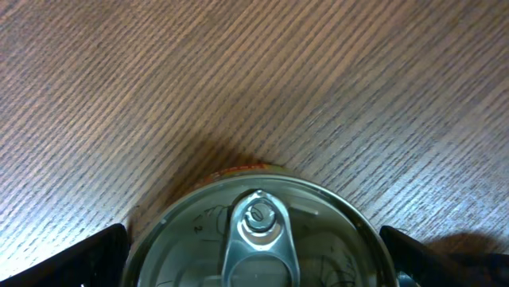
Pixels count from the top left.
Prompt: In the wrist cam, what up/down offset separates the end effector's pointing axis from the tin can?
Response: up 1.8 cm

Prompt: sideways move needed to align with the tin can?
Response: right 0.3 cm

